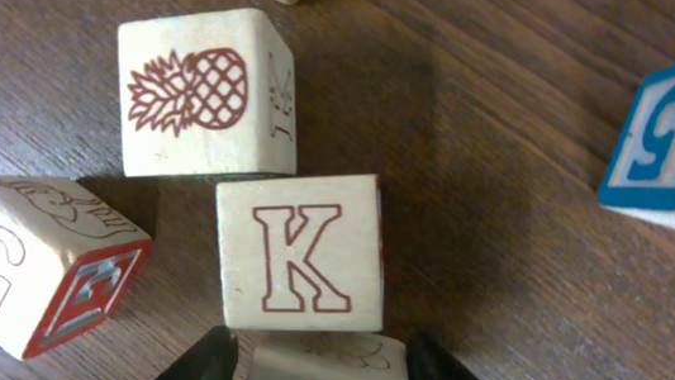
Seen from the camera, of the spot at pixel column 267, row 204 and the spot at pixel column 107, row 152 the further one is the spot at pixel column 107, row 152.
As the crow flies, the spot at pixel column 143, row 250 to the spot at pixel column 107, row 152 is 0.031 m.
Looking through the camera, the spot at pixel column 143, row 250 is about 0.110 m away.
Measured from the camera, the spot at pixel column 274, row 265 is 0.079 m away.
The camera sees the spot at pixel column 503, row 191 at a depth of 0.103 m.
